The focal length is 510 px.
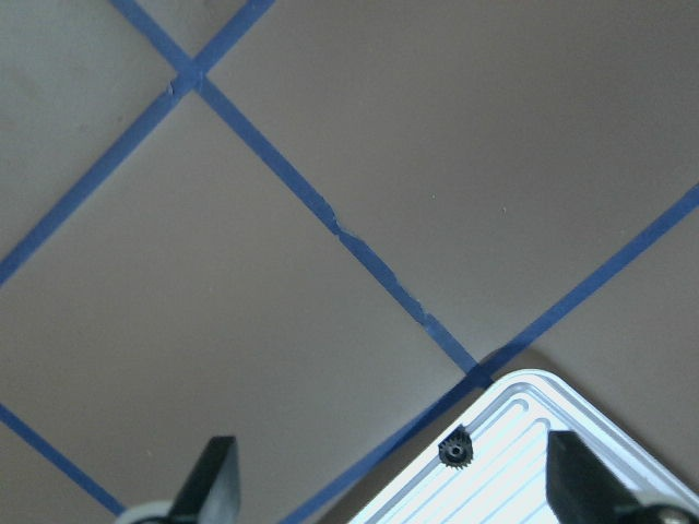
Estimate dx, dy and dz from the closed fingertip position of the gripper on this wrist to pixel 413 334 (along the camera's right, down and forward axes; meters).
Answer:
(0.025, -0.014, 0.143)

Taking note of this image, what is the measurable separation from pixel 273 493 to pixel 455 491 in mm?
118

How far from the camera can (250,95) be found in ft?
0.897

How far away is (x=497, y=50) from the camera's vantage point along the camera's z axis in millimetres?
266

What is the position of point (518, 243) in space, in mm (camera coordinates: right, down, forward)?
(95, -10, 290)

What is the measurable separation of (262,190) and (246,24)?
8.7cm

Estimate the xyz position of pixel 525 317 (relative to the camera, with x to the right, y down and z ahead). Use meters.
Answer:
(0.103, 0.032, 0.299)

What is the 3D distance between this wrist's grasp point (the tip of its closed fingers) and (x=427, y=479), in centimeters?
18.7

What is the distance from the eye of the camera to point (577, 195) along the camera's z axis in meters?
0.283

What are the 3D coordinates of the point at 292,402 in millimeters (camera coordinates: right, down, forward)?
(-37, 88, 317)

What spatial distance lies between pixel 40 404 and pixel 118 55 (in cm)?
22.0

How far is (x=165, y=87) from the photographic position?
274 mm

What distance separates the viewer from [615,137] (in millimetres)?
275

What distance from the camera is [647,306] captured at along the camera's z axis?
0.973 ft

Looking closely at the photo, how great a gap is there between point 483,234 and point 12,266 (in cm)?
27.7

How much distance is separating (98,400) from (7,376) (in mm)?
59

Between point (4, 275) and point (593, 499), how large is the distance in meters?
0.325

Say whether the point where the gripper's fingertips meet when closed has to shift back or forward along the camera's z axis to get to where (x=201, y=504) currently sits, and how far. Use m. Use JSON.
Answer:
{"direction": "back", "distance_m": 0.050}

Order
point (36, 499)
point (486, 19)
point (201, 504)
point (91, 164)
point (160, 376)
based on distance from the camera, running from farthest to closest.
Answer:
point (36, 499) > point (160, 376) > point (91, 164) > point (486, 19) > point (201, 504)

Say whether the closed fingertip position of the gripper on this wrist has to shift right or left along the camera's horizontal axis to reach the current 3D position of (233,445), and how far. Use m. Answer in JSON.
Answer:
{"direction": "left", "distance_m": 0.044}

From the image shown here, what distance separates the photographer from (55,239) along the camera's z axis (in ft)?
0.970

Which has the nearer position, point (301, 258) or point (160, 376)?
point (301, 258)

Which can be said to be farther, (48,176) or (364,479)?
(364,479)

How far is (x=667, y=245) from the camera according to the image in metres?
0.288

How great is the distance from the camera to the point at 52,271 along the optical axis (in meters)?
0.300

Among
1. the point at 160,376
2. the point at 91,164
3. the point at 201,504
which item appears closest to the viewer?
the point at 201,504

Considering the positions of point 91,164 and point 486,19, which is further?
point 91,164
